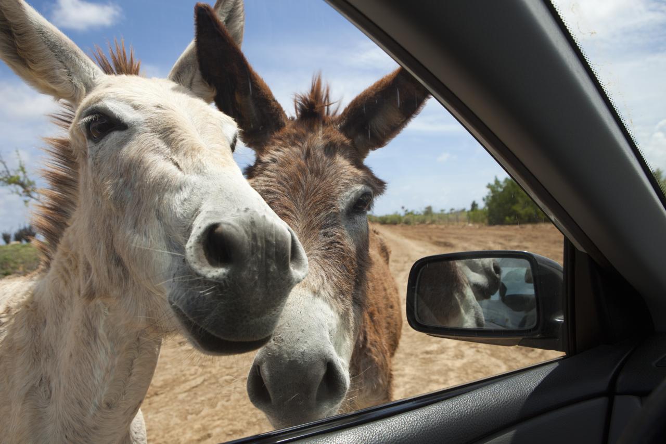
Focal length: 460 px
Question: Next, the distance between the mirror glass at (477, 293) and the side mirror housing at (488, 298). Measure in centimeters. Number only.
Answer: 1.6

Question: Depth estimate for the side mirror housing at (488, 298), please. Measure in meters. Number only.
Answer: 0.638

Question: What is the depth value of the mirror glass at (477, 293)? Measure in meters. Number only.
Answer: 0.647

